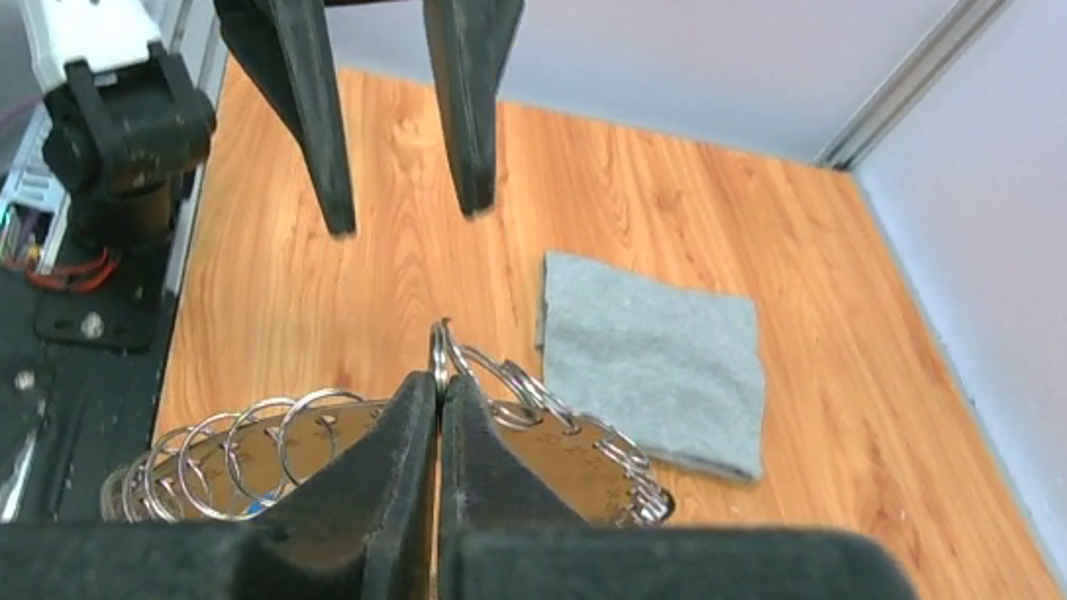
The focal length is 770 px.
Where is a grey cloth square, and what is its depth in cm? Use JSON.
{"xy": [648, 355], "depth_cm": 58.5}
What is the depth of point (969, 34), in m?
0.790
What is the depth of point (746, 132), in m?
0.912
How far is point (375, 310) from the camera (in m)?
0.573
